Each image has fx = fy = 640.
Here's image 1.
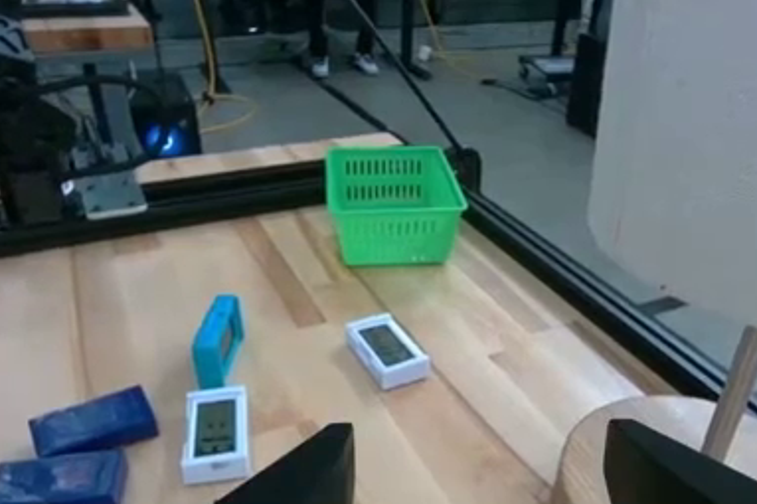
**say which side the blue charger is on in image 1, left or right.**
left

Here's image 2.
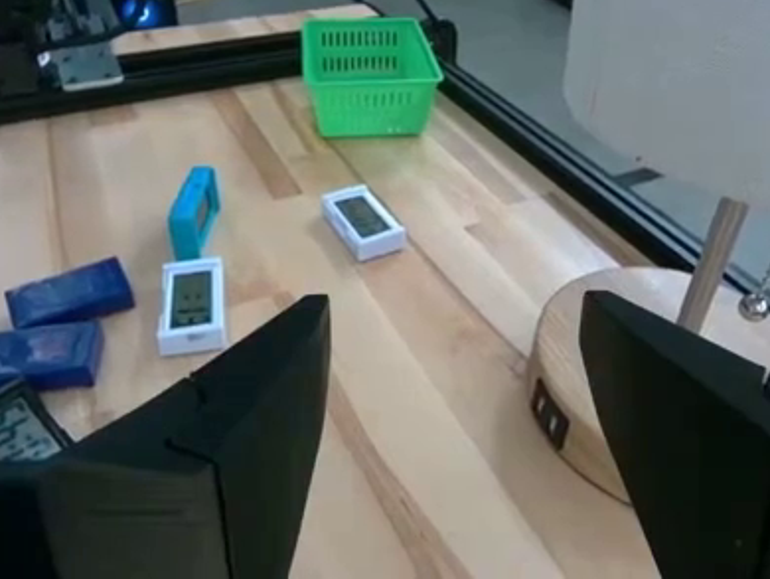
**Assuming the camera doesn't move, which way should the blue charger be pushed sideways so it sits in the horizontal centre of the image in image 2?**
right

